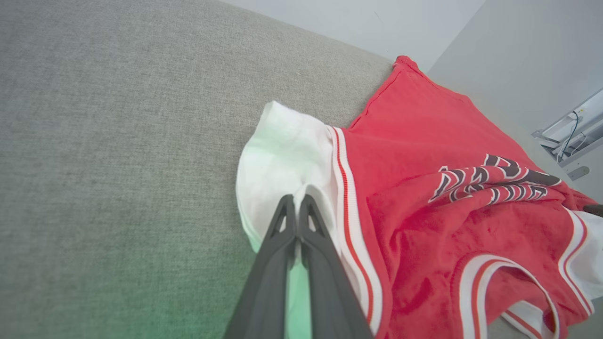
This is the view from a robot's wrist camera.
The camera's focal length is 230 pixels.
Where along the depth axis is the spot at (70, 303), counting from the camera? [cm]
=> About 8.4 cm.
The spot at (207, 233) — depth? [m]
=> I'd say 0.113 m.
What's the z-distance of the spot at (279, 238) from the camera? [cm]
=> Depth: 7.4 cm.
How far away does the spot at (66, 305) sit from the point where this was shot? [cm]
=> Close to 8.3 cm.
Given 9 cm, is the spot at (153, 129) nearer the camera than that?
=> no
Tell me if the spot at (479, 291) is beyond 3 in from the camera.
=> yes
